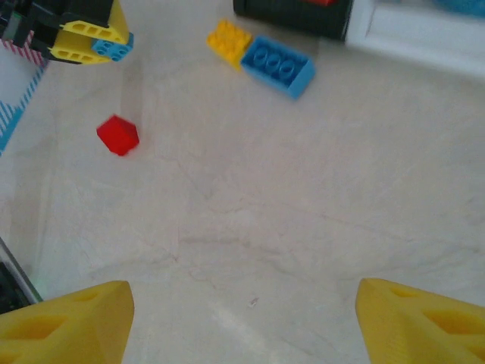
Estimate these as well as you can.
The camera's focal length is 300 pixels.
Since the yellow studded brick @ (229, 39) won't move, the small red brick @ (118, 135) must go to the right in the image to meet it.
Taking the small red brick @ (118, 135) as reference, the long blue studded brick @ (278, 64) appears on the right side in the photo.
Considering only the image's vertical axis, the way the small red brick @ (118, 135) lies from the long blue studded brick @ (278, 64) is down.
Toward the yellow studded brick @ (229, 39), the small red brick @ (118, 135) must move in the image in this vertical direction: up.
